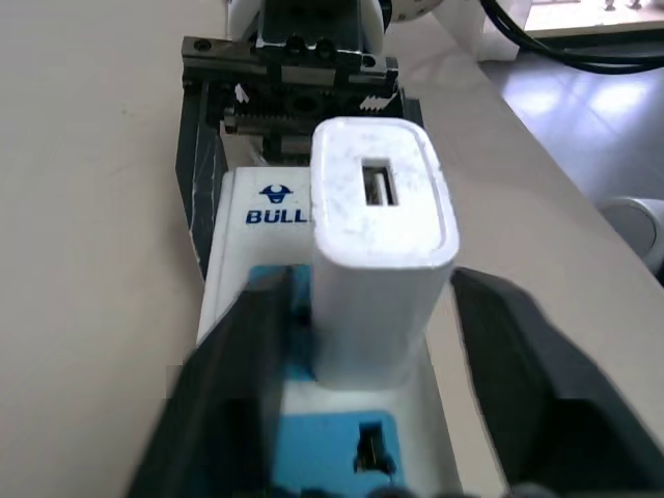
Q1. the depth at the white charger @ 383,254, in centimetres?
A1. 7.2

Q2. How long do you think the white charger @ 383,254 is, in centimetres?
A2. 6.1

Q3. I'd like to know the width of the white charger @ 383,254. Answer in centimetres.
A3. 2.5

